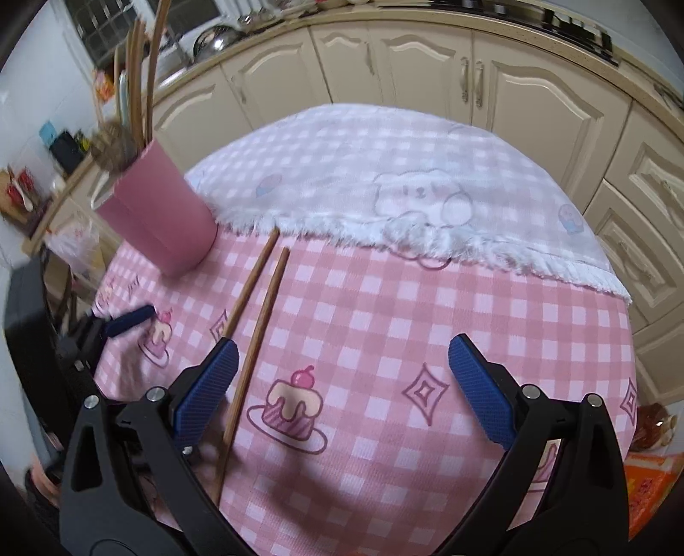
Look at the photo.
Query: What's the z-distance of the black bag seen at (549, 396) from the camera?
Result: I don't see a black bag.
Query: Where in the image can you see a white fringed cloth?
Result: (384, 192)
